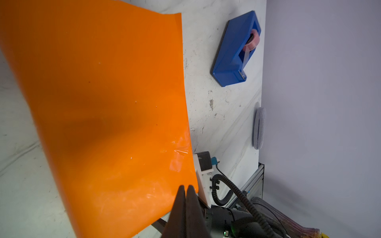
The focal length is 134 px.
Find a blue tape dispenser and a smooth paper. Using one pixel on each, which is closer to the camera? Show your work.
Blue tape dispenser: pixel (235, 51), depth ≈ 29.3 cm
Smooth paper: pixel (103, 102), depth ≈ 11.9 cm
Comparison: 11.9 < 29.3
Closer to the camera: smooth paper
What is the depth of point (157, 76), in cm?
14.9
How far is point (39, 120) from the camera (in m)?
0.096
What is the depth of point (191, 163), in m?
0.187
